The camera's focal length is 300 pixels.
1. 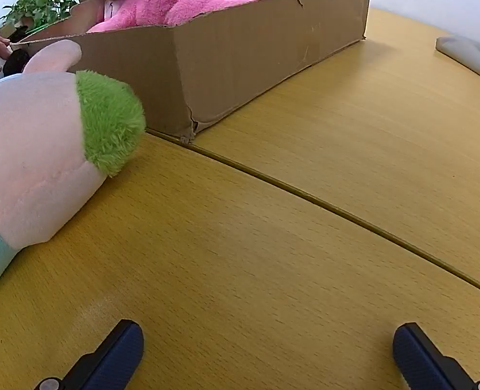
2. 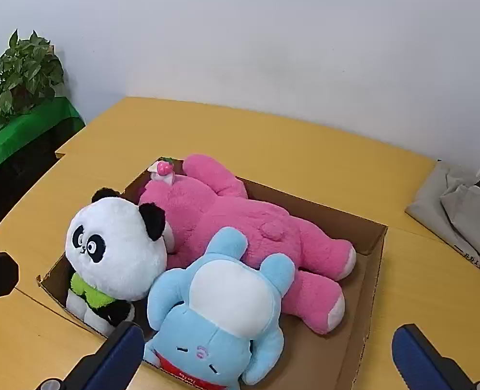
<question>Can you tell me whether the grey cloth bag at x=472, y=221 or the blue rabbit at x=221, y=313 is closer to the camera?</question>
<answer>the blue rabbit</answer>
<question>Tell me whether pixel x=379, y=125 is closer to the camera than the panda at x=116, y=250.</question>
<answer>no</answer>
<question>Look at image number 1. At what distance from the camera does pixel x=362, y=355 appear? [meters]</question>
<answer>0.097 m</answer>
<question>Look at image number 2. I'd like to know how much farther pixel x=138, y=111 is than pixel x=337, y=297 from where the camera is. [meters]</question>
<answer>0.569 m</answer>
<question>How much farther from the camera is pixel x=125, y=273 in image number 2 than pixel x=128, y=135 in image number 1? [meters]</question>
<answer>0.181 m</answer>
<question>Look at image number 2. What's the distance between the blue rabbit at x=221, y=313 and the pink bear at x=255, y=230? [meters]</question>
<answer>0.131 m</answer>
